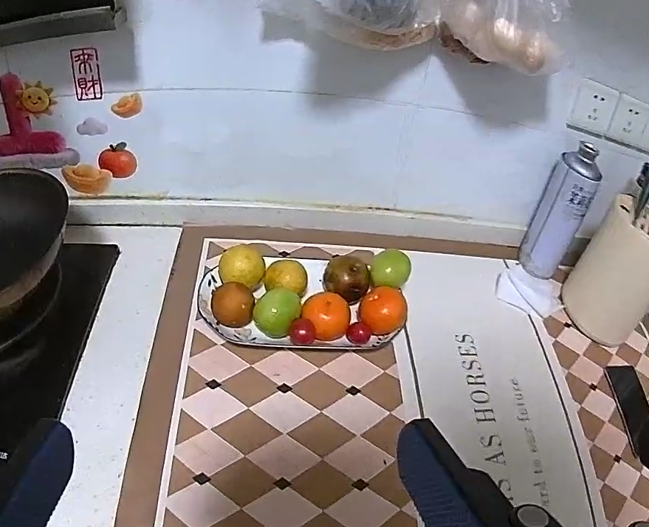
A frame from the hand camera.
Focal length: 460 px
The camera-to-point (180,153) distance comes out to 63.1 centimeters.
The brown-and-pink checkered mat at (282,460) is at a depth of 43.9 centimeters.
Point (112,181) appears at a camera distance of 64.8 centimeters.
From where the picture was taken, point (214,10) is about 49.5 centimeters away.
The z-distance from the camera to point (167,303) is 57.5 centimeters.
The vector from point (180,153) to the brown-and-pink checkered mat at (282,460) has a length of 44.9 centimeters.
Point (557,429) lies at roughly 51.5 centimeters from the camera.
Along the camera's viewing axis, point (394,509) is 41.5 centimeters out.
